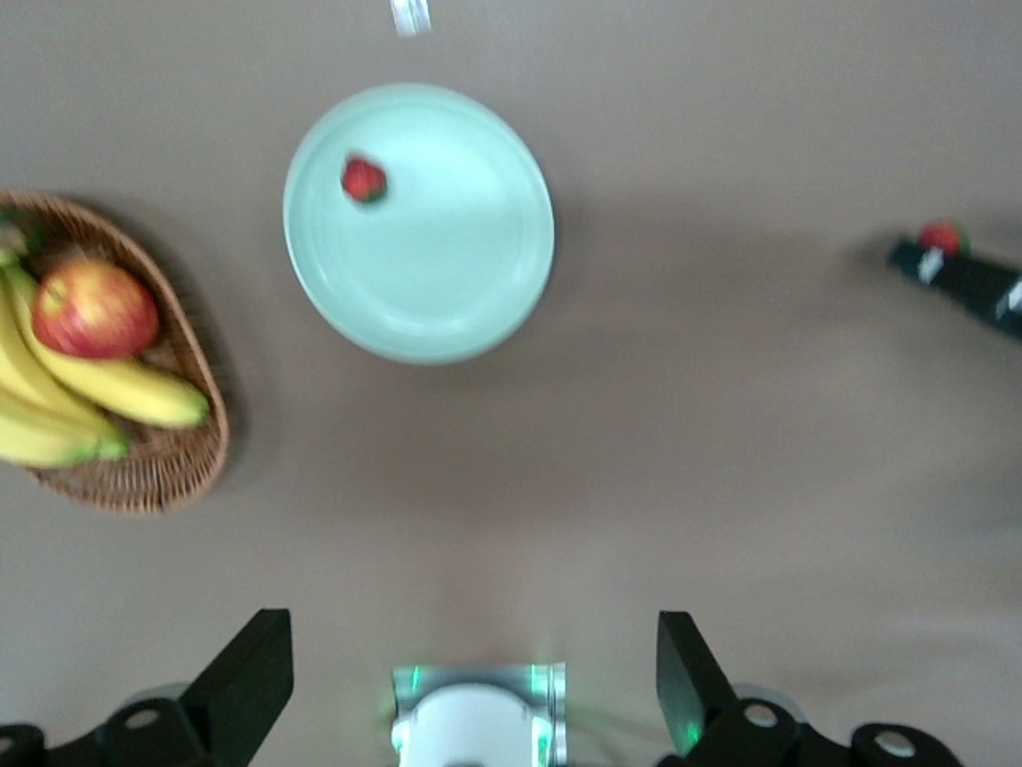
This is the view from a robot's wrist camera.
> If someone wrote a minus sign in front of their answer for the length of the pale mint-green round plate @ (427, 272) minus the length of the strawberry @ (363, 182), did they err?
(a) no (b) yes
(b)
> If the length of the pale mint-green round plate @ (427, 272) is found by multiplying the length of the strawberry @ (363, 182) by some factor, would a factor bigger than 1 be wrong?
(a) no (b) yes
(a)
